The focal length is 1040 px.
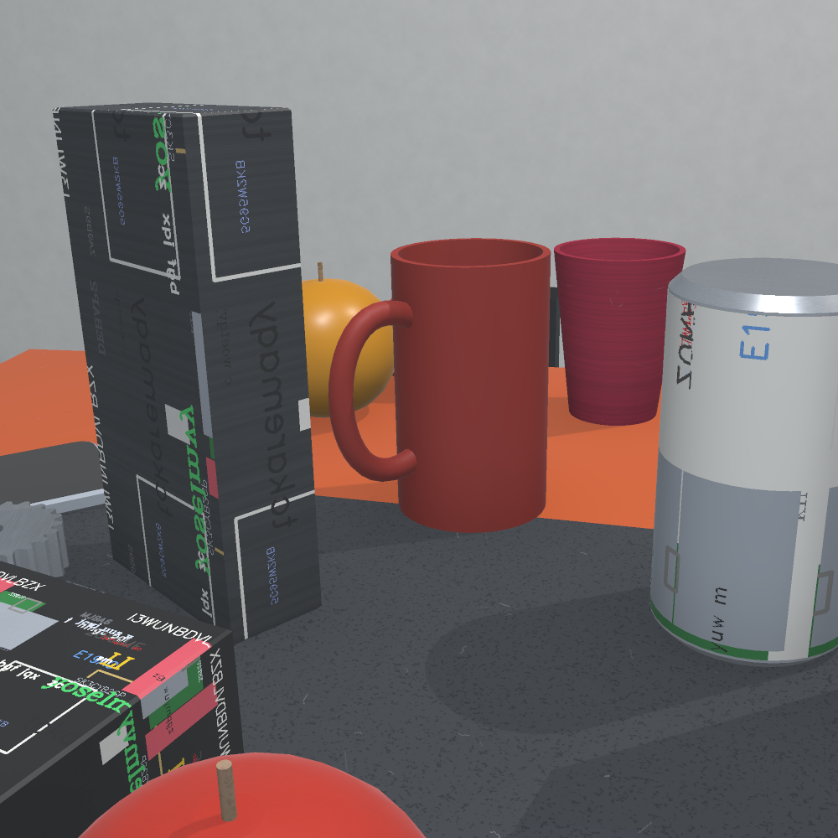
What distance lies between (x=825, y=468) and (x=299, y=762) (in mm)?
192

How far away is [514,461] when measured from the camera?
1.405 ft

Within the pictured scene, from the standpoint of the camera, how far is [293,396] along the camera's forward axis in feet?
1.139

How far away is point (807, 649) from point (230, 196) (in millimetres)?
229

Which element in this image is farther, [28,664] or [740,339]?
[740,339]

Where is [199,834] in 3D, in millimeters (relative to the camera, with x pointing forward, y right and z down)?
(166, -35, 67)

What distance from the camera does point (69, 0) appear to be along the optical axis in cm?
360.0

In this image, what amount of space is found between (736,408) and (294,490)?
0.148 metres

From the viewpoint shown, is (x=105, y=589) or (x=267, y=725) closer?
(x=267, y=725)

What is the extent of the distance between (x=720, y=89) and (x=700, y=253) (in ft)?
1.731

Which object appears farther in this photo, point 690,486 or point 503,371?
point 503,371

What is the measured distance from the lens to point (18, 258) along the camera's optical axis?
12.996 ft

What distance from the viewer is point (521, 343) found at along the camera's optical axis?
41.3 centimetres

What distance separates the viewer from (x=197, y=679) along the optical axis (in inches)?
9.71

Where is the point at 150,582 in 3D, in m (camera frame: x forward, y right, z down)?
(0.395, -0.102, 0.062)

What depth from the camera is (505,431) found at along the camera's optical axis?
422mm

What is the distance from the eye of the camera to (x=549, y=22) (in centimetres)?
334.4

